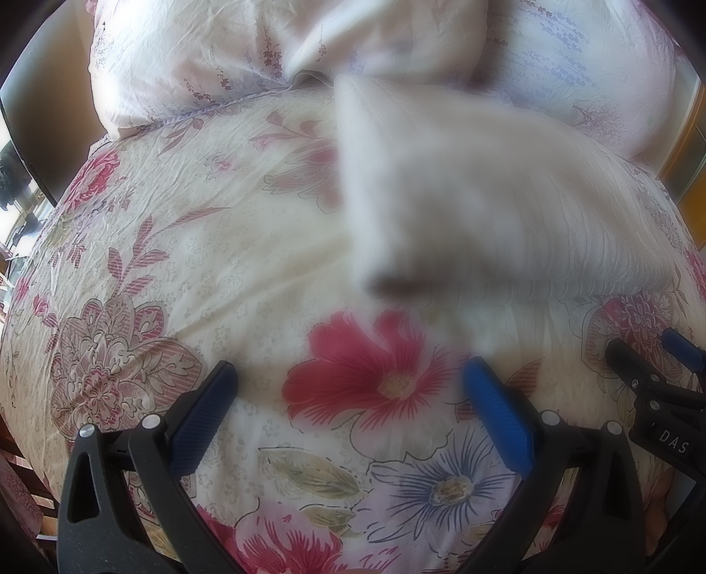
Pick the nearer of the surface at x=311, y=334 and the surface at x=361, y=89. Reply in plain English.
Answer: The surface at x=311, y=334 is the nearer one.
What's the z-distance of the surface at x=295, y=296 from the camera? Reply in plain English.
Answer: The camera is 11.7 cm from the surface at x=295, y=296.
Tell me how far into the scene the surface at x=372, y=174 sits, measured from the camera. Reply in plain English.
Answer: Its depth is about 9.5 cm.
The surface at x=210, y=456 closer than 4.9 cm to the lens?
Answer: no
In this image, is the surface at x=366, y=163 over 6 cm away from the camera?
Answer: yes
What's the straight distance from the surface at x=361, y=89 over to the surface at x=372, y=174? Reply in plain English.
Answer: Estimated: 9.6 cm.
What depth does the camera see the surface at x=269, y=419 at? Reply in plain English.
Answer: Depth: 9.4 cm.
